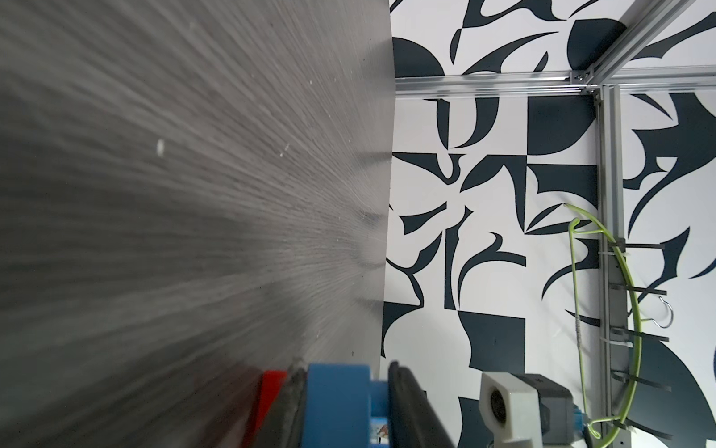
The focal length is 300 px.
The blue brick at [334, 426] lies at roughly 3.1 inches from the camera.
The camera sees the spot at pixel [173, 148] at a depth of 2.3 inches.
The distance between the camera and the spot at pixel [585, 116] comes out to 26.3 inches.
Measured point to point, the blue brick at [334, 426] and the spot at pixel [691, 407] are 32.2 inches apart.
The camera sees the spot at pixel [422, 27] at a depth of 21.9 inches.
